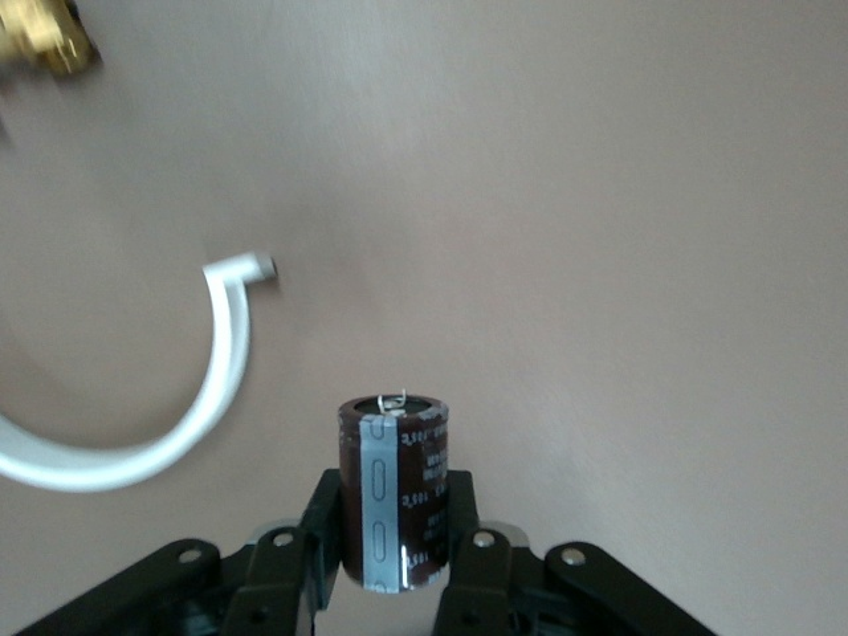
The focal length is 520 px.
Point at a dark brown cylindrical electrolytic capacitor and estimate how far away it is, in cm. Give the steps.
Pixel: (394, 492)
Edges: (342, 493), (448, 493)
Apparent span = 448 − 342 = 106 px
True span ≈ 2.8 cm
Depth = focal length × true span ÷ apparent span = 520 × 2.8 ÷ 106 = 13.7 cm
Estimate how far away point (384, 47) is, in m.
0.252
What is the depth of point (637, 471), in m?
0.283
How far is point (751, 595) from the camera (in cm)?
29.4
